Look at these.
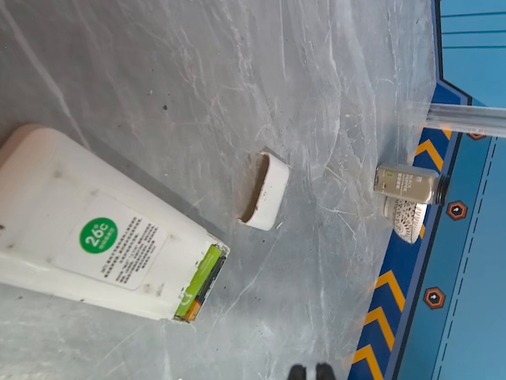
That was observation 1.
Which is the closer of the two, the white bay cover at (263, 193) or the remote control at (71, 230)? the remote control
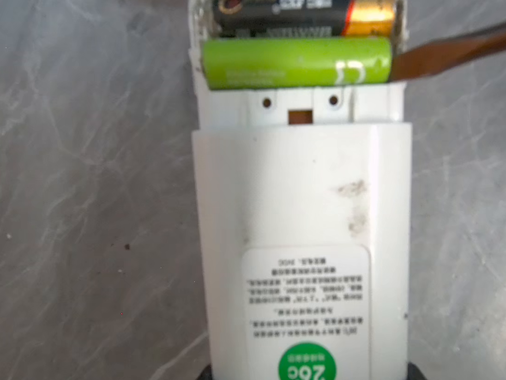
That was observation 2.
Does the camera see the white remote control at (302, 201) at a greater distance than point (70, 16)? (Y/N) N
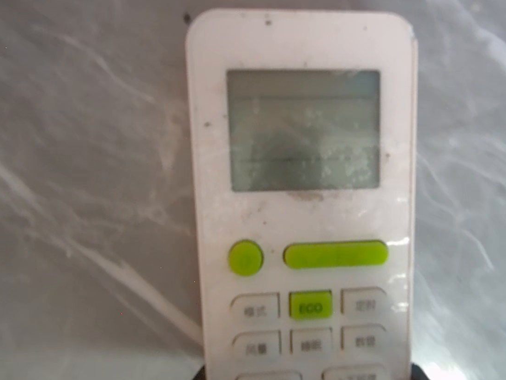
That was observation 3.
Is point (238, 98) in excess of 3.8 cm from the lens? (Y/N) Y
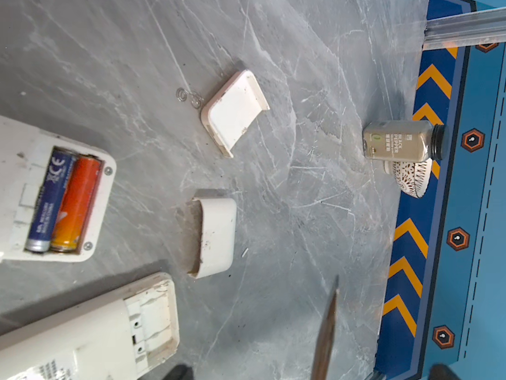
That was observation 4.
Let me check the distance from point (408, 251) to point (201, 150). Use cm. around 58.8 cm
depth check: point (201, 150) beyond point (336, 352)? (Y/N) N
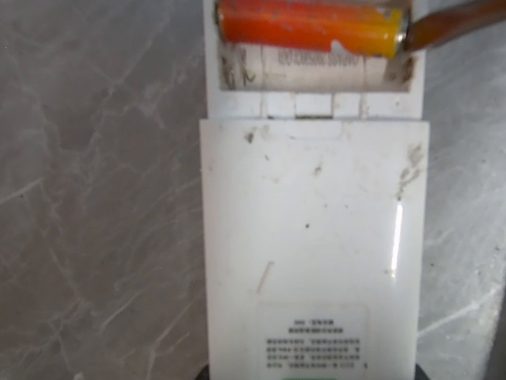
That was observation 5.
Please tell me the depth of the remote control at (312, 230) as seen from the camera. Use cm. around 7.3 cm
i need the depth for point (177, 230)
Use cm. around 10.9 cm
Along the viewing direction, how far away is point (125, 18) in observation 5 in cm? around 10.5 cm
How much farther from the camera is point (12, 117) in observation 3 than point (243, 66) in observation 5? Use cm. 2.1 cm
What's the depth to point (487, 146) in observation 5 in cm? around 7.4 cm
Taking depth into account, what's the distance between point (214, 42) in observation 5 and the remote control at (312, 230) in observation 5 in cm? around 4.9 cm
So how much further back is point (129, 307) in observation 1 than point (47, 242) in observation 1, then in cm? around 3.2 cm
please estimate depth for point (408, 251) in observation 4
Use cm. around 64.7 cm
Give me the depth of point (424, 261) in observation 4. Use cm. around 62.0 cm
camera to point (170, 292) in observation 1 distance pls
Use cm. around 18.1 cm
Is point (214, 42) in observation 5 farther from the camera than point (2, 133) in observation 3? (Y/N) N
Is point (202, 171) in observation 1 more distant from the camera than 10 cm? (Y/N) Y
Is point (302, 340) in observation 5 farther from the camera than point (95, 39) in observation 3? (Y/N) N
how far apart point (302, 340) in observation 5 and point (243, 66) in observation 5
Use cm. around 6.6 cm
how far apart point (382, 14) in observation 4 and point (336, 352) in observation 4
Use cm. around 46.1 cm
